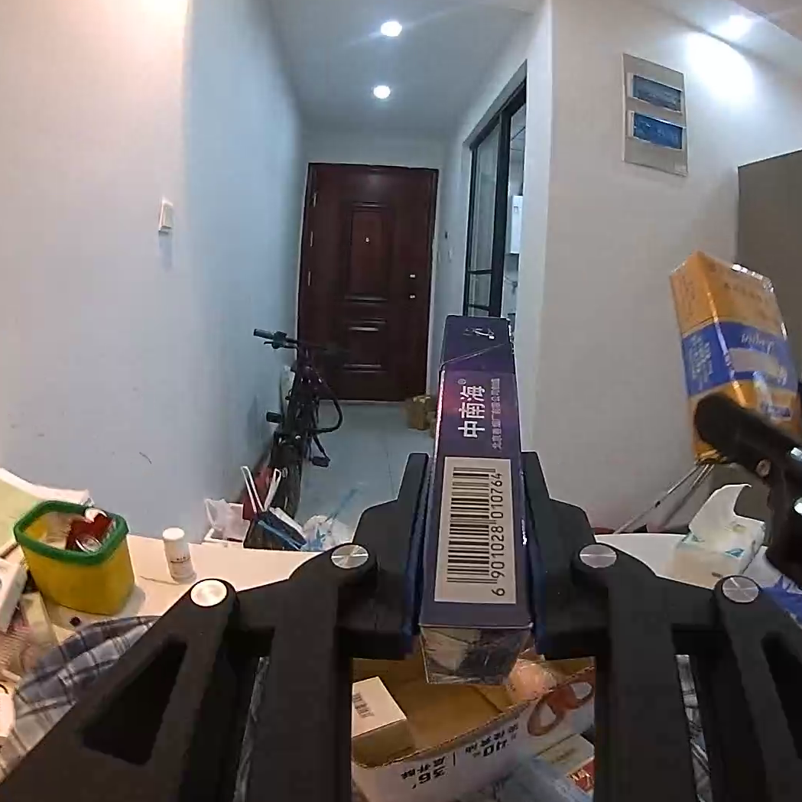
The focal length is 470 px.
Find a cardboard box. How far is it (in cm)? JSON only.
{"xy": [474, 619], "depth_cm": 7.0}
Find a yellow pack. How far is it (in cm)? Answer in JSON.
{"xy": [733, 333], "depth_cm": 16.0}
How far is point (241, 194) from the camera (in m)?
1.934
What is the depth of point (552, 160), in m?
1.624
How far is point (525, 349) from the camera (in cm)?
181.1
